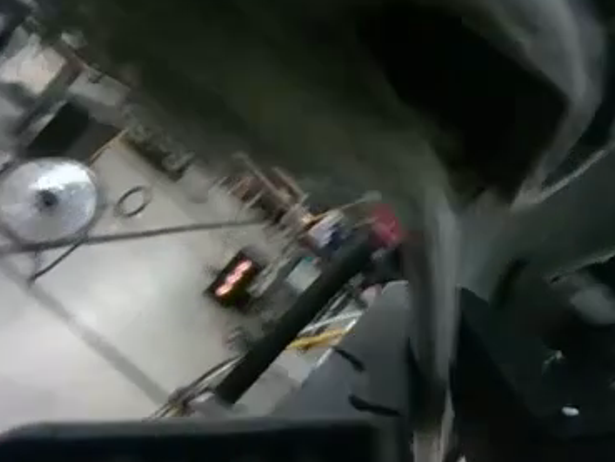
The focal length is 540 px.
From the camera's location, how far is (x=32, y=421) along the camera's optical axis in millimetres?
2275

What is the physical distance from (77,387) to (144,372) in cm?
45.5

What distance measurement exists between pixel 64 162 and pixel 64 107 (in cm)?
127.9

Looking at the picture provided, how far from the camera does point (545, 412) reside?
5.7 cm

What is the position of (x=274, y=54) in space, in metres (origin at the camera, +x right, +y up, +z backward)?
(-0.004, 0.024, -0.073)

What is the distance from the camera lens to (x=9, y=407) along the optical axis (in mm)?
2250

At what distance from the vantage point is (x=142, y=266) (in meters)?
4.164

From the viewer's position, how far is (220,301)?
4.514 metres

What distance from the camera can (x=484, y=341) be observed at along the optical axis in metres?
0.077

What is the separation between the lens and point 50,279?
3.184 m

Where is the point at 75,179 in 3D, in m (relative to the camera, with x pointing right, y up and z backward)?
(-1.250, 0.287, -3.153)

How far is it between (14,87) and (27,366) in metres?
2.907

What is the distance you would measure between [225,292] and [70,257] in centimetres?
129.0

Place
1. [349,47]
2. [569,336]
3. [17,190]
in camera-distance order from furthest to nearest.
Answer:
[17,190] → [569,336] → [349,47]

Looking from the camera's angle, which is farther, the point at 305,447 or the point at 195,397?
the point at 195,397

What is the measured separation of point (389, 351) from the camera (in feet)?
0.247

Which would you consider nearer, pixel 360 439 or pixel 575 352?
pixel 360 439

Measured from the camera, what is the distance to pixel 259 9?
2.74 inches

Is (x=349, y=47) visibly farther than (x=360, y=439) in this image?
Yes

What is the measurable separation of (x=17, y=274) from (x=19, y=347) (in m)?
0.588

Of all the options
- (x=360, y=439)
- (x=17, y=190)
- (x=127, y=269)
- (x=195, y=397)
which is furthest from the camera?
(x=127, y=269)

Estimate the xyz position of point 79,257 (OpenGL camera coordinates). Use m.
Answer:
(-1.405, -0.162, -3.611)
